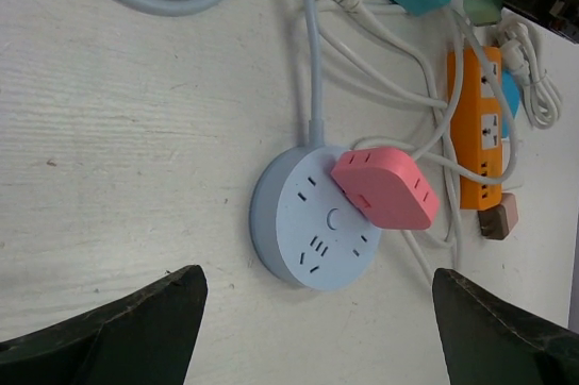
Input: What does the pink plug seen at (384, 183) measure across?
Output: Around 0.070 meters
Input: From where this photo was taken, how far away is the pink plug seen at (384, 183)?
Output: Around 0.254 meters
